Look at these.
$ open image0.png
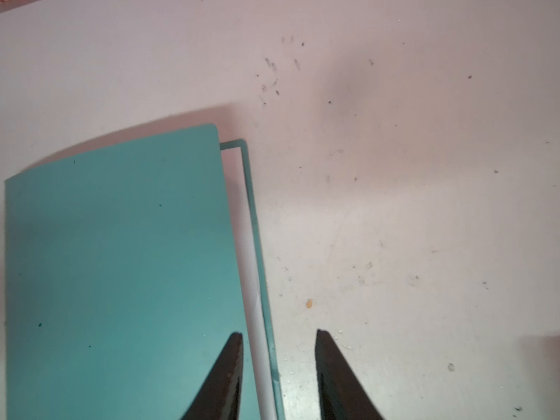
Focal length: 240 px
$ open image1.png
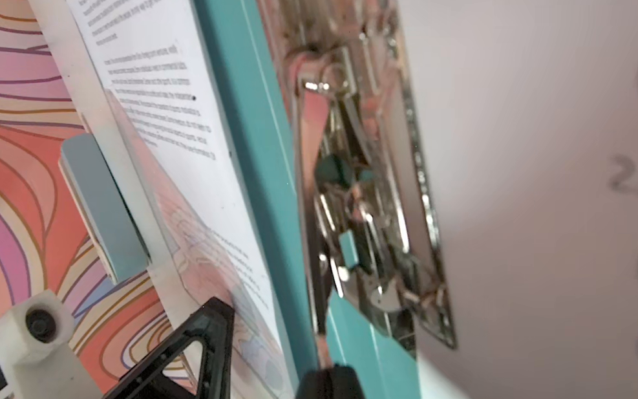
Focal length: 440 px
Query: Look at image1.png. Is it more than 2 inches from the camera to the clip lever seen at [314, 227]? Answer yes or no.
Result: Yes
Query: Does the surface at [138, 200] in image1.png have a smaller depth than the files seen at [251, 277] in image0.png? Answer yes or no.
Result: No
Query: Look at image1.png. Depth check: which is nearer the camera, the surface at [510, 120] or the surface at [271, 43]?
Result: The surface at [510, 120]
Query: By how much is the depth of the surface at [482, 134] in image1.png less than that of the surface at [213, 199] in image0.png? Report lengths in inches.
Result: 6.9 inches
